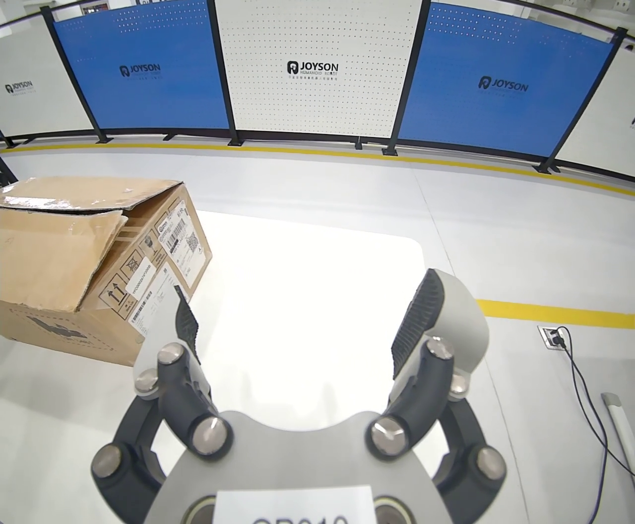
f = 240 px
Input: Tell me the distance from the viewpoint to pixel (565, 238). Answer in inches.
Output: approx. 57.9 in
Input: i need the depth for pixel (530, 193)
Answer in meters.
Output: approx. 1.824 m
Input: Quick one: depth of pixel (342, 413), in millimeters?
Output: approx. 301 mm
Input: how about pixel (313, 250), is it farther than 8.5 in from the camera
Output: yes
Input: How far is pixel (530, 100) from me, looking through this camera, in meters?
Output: approx. 1.818 m
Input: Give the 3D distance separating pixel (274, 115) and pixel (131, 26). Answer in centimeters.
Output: approx. 128.8 cm
